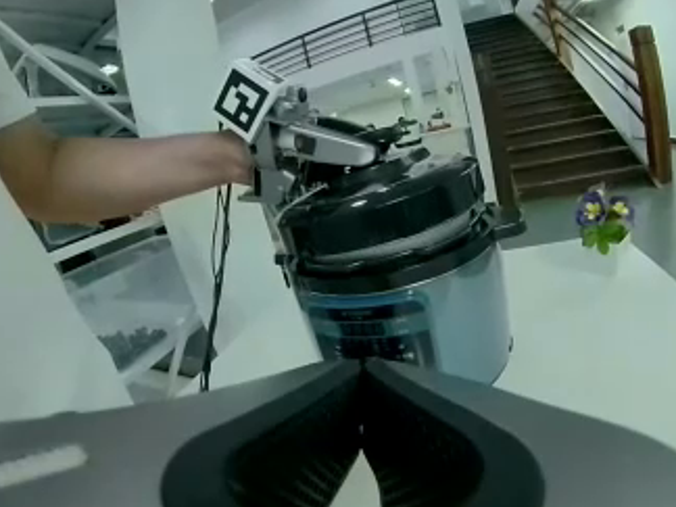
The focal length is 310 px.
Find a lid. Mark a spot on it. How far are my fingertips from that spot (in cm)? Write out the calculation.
Where the fingertips would meet: at (350, 359), depth ≈ 10.7 cm
Lid: at (401, 205), depth ≈ 25.5 cm
Ahead = object depth − fingertip depth = 25.5 − 10.7 = 14.8 cm
Right of the fingertips ≈ 3.3 cm
Down from the fingertips ≈ -5.7 cm
Distance = √(ahead² + right² + down²) = √(14.8² + 3.3² + (-5.7)²) = 16.2 cm
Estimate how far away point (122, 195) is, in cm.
31.5
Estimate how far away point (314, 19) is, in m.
6.160
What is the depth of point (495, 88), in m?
2.300
